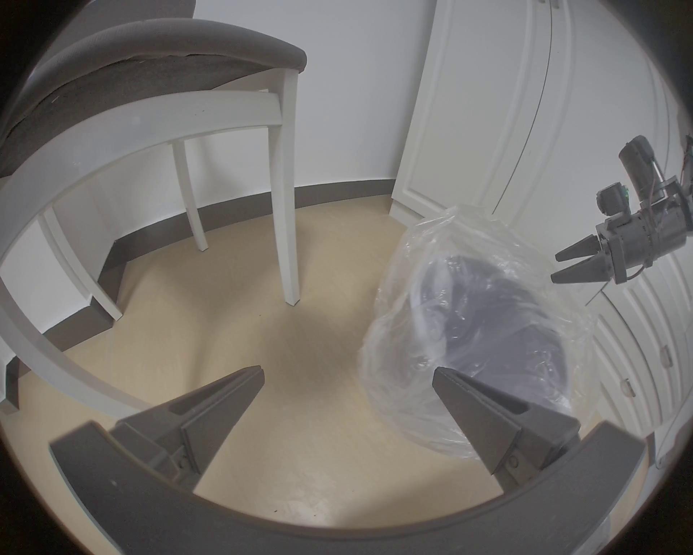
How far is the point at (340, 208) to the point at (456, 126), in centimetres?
~55.4 cm
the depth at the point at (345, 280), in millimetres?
~498 mm
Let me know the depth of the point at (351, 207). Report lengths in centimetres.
~83.1 cm
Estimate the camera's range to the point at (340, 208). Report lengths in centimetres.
~80.3 cm
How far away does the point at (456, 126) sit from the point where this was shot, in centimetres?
~42.8 cm
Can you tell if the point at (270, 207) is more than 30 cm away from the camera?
yep
